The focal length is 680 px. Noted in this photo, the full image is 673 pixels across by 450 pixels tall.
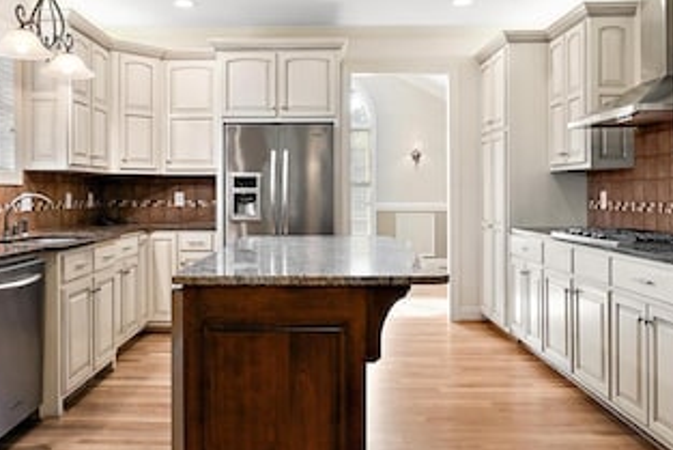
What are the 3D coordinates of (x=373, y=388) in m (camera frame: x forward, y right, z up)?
(4.13, 0.21, -0.97)

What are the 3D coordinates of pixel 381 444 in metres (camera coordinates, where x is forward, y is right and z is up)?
(3.26, 0.21, -1.03)

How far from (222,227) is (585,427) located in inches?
121

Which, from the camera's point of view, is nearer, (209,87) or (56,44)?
(56,44)

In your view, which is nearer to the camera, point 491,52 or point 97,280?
point 97,280

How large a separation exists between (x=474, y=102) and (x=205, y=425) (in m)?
4.63

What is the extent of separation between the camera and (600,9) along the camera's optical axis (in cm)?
445

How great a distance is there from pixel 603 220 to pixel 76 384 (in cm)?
374

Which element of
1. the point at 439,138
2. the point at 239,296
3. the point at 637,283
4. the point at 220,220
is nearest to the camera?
the point at 239,296

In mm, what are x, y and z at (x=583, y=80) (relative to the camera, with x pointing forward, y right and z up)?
(4567, 1643, 970)

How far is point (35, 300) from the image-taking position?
342cm

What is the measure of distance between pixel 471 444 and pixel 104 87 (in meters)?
3.91

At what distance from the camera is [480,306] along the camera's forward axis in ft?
20.4

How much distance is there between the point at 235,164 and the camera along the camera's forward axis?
5.44 m

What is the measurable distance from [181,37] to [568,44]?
3.39 meters

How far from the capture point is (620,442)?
335 cm

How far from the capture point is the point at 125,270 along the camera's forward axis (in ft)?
15.9

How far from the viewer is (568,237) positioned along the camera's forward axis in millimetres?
4166

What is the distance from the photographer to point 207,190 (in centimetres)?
621

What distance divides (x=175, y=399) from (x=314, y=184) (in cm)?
322

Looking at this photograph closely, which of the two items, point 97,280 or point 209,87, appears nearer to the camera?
point 97,280

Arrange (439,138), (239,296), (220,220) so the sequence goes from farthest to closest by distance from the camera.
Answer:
(439,138) → (220,220) → (239,296)

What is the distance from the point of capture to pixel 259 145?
5.43 meters
